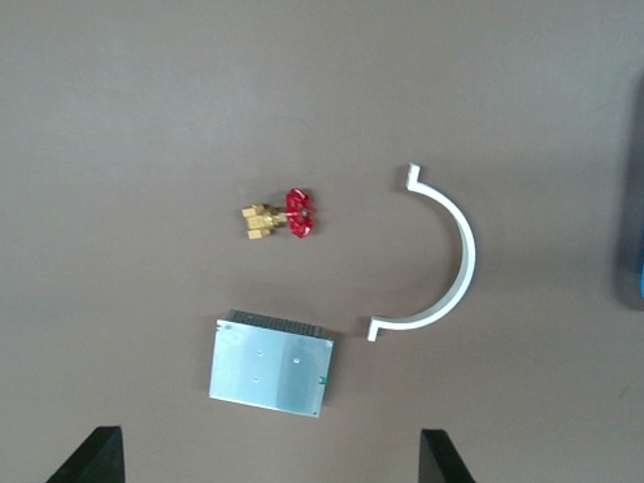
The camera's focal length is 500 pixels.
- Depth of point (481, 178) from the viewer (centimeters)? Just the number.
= 54.3
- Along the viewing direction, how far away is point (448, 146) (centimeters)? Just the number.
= 53.8
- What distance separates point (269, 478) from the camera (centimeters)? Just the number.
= 62.9
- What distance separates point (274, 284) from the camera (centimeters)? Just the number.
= 57.7
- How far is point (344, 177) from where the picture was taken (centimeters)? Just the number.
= 54.8
